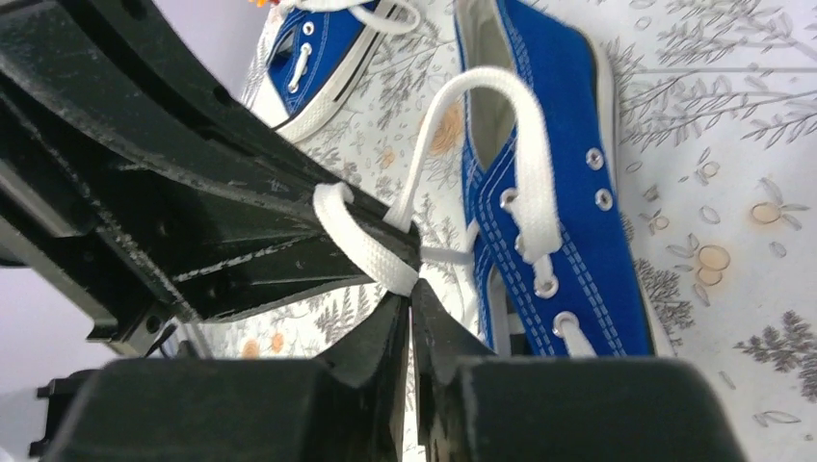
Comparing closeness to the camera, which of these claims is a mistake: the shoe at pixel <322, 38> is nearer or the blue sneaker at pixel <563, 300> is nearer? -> The shoe is nearer
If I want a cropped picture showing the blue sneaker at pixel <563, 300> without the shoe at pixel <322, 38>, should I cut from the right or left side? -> Left
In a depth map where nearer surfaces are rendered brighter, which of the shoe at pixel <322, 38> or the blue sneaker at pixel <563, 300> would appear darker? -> The shoe
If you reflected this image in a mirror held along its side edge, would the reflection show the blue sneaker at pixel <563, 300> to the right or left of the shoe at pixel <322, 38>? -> Left
